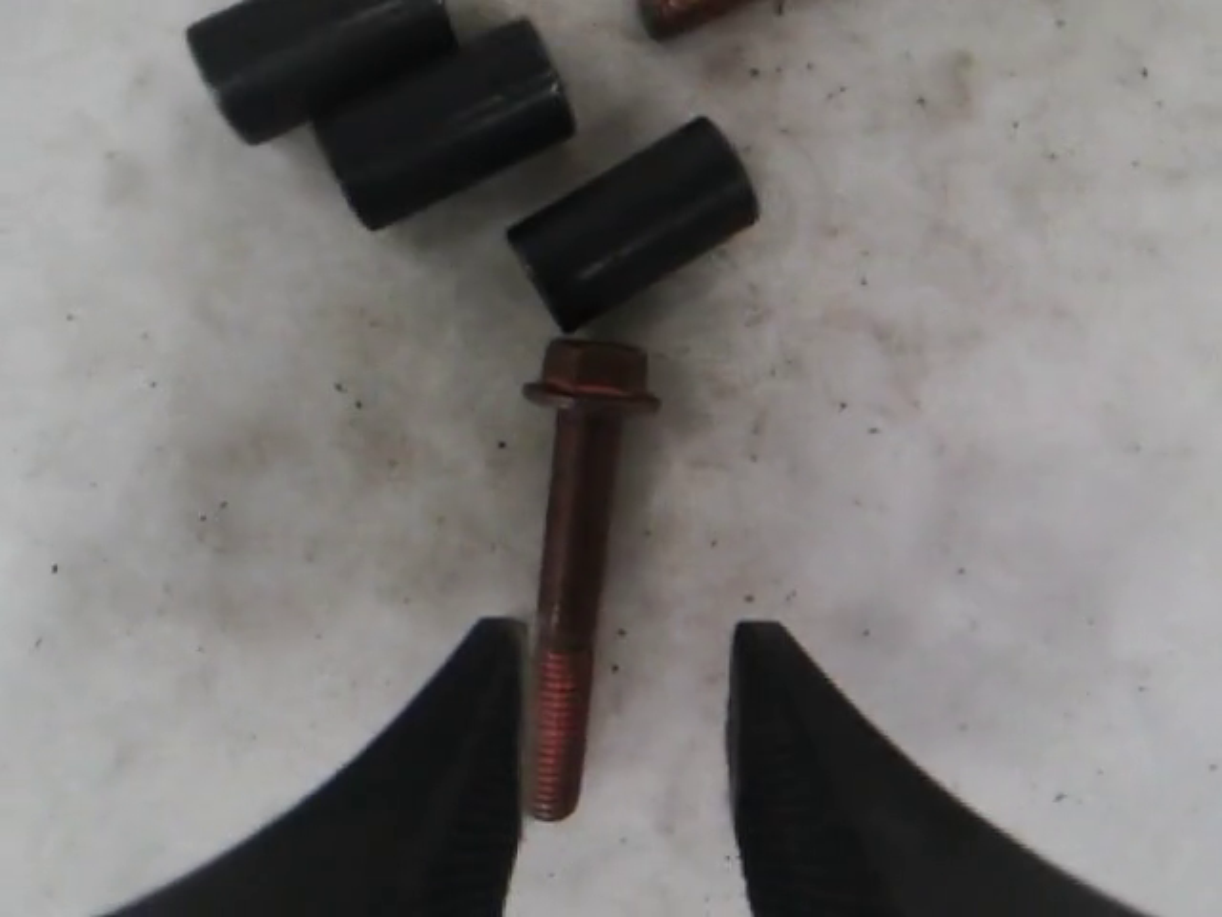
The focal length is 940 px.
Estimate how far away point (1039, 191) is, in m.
0.148
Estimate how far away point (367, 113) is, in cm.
12.7
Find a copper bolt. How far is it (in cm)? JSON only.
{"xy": [575, 595], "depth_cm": 13.9}
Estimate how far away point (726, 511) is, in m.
0.149
